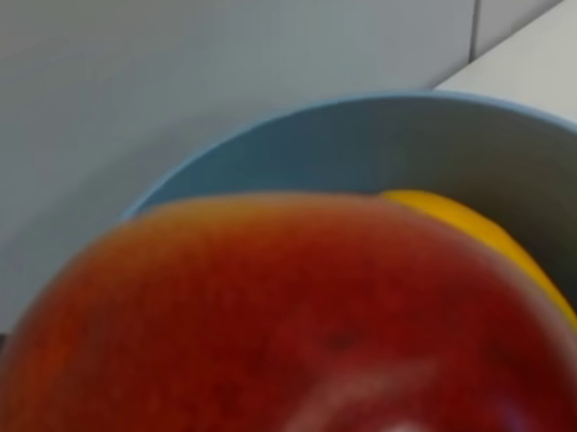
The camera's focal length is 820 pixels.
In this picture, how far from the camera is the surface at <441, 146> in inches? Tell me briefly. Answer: Looks like 11.6 inches.
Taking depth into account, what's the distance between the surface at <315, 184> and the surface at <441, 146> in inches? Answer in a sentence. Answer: I get 1.8 inches.
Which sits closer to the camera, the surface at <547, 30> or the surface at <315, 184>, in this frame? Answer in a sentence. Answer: The surface at <315, 184> is the nearer one.
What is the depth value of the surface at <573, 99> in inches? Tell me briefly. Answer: Somewhere near 16.2 inches.
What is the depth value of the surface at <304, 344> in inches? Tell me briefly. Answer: 2.8 inches from the camera.
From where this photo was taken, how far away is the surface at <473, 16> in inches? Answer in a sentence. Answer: It's roughly 16.4 inches from the lens.
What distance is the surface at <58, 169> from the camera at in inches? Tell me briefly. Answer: Roughly 11.2 inches.
